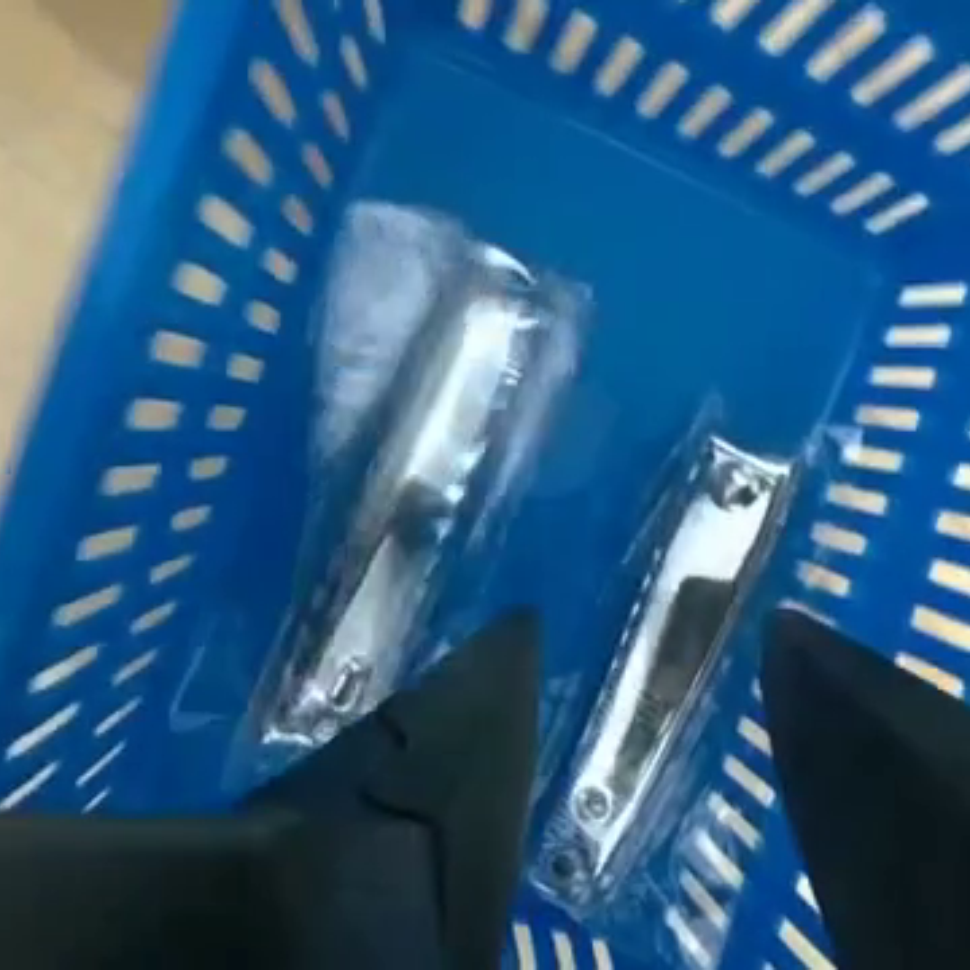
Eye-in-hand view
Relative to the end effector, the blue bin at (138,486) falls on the left.
